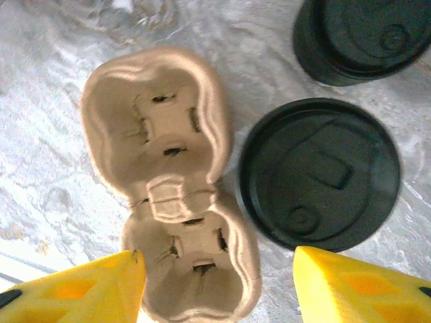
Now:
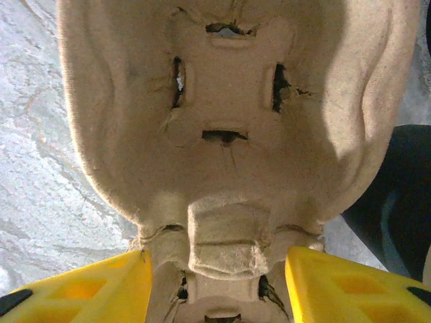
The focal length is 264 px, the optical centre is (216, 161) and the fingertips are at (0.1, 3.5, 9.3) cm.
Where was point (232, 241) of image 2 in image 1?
[168, 199]
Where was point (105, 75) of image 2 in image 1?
[99, 134]
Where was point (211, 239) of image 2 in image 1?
[158, 199]
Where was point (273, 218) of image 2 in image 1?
[187, 184]
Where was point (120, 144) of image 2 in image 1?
[111, 161]
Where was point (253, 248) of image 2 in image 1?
[179, 201]
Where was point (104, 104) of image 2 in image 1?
[101, 146]
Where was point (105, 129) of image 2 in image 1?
[104, 156]
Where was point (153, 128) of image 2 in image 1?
[134, 154]
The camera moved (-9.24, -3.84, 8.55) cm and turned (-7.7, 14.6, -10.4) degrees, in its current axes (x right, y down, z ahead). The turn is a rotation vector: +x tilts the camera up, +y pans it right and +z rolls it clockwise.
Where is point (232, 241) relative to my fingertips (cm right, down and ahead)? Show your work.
Match in image 1: (168, 199)
Lens distortion: small
With the camera's turn undone = (168, 199) rotated by (7.7, -14.6, 10.4) degrees = (91, 149)
Shift in x = 91 - 232 = -141 px
Pixels from centre = 91 - 216 = -125 px
Depth = (focal length * move right - pixels from centre * move ahead) / shift = (264 * (-9.24) - (-125) * 8.55) / (-141) = (-2439.36 - (-1068.75)) / (-141) = -1370.61 / (-141) = 9.7 cm
Right of the camera = (x - centre x) * depth / focal length = (232 - 216) * 9.7 / 264 = 0.6 cm
Down from the camera = (y - centre y) * depth / focal length = (241 - 161) * 9.7 / 264 = 2.9 cm
Offset = (right, down, depth) - fingertips = (0.6, 2.9, 9.7) - (0.1, 3.5, 9.3) = (0.5, -0.6, 0.4) cm
If I closed now, would that point be between the fingertips? maybe
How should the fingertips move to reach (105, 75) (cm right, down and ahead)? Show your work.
Match in image 1: (99, 134)
Lens distortion: small
With the camera's turn undone = (99, 134) rotated by (7.7, -14.6, 10.4) degrees = (13, 58)
Shift in x = 13 - 105 = -92 px
Pixels from centre = 13 - 216 = -203 px
Depth = (focal length * move right - pixels from centre * move ahead) / shift = (264 * (-9.24) - (-203) * 8.55) / (-92) = (-2439.36 - (-1735.65)) / (-92) = -703.71 / (-92) = 7.6 cm
Right of the camera = (x - centre x) * depth / focal length = (105 - 216) * 7.6 / 264 = -3.2 cm
Down from the camera = (y - centre y) * depth / focal length = (75 - 161) * 7.6 / 264 = -2.5 cm
Offset = (right, down, depth) - fingertips = (-3.2, -2.5, 7.6) - (0.1, 3.5, 9.3) = (-3.3, -6.0, -1.7) cm
If I closed now, would that point be between the fingertips? no
